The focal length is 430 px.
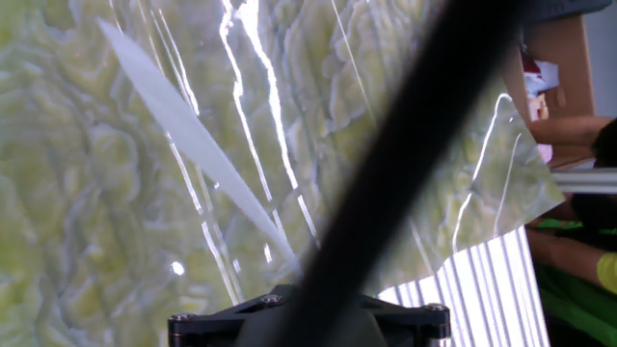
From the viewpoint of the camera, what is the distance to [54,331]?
50.8cm

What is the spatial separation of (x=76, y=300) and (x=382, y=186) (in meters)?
0.459

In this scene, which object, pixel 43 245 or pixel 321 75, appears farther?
pixel 321 75

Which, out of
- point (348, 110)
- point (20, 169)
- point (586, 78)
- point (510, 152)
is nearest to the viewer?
point (20, 169)

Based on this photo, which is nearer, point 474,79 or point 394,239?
point 394,239

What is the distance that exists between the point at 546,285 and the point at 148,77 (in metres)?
1.483

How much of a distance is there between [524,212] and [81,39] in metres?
0.701

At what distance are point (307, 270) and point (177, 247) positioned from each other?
188 millimetres

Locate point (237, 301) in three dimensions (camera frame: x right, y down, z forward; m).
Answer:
(-0.102, 0.166, 0.597)

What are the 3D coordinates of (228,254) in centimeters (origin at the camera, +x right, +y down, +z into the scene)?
(-11.3, 10.2, 59.2)

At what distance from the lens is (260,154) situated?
2.001ft

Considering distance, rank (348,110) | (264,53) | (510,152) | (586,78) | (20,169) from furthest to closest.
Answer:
(586,78) → (510,152) → (348,110) → (264,53) → (20,169)

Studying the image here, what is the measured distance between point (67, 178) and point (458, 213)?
59.7 cm

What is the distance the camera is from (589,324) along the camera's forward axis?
1.361 metres

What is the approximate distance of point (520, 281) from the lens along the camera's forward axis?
32.50 inches

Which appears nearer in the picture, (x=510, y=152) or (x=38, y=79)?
(x=38, y=79)

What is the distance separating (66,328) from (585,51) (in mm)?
1997

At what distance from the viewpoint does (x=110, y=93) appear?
0.527 m

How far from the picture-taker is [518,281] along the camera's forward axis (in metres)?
0.823

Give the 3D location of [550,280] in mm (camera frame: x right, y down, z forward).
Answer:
(817, 343, 1496)

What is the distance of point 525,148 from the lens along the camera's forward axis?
2.502 ft

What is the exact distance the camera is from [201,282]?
1.891ft

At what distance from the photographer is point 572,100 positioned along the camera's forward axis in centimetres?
181.7
